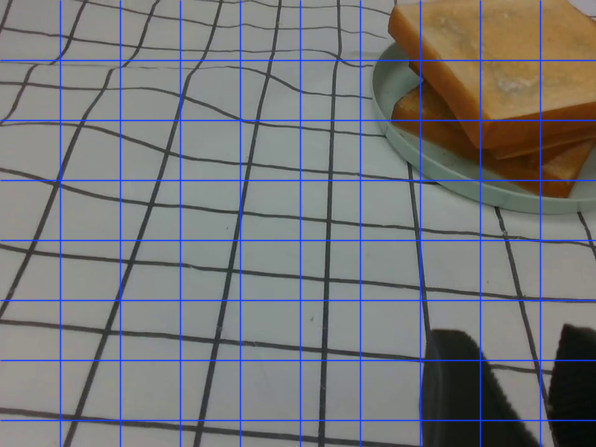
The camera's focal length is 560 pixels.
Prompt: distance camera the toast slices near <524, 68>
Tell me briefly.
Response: Close to 11.8 inches.

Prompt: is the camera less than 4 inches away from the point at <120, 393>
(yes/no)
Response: No.

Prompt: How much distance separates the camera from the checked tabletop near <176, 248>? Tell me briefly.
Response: About 11.1 inches.

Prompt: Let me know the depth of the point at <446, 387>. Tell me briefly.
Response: Approximately 3.7 inches.

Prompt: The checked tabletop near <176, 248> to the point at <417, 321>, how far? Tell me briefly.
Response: Estimated: 4.9 inches.

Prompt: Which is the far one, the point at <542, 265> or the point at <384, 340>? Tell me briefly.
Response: Farther: the point at <542, 265>

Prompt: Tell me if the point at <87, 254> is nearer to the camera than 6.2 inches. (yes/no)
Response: No.

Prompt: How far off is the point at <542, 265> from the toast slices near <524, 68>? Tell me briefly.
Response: Estimated: 4.1 inches.

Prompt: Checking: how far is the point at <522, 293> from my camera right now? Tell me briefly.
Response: Around 11.1 inches.

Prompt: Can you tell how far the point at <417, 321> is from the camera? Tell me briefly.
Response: Close to 10.4 inches.

